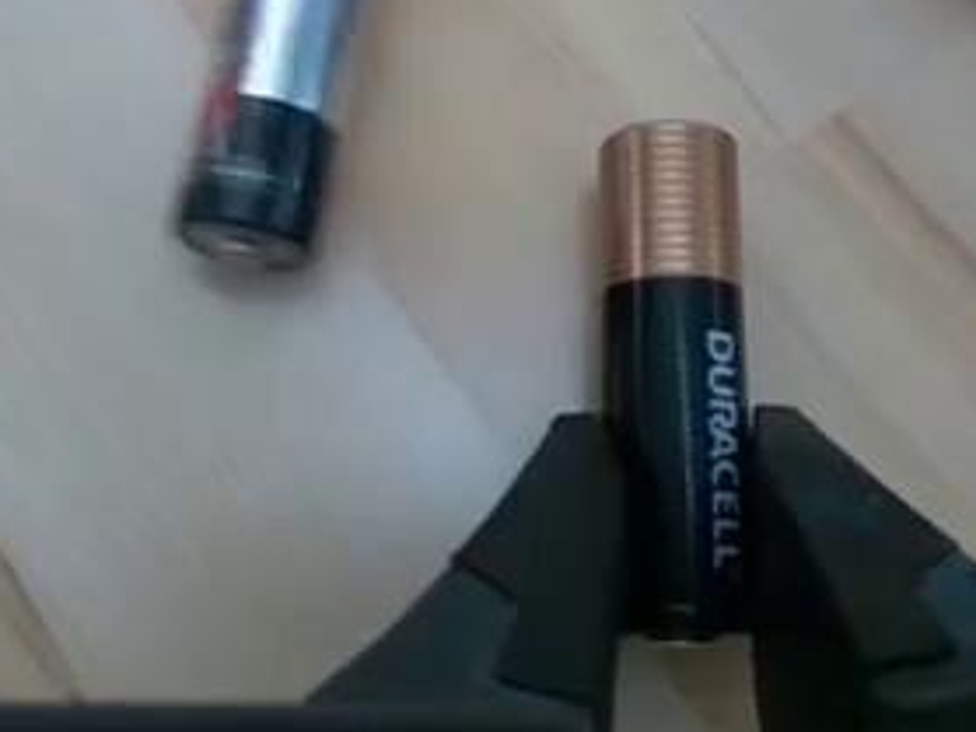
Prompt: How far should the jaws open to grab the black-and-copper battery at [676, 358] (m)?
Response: 0.013 m

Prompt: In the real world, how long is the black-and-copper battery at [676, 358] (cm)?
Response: 4.8 cm

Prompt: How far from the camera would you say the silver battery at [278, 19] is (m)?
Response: 0.109 m

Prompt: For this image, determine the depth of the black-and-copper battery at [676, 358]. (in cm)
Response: 10.2 cm

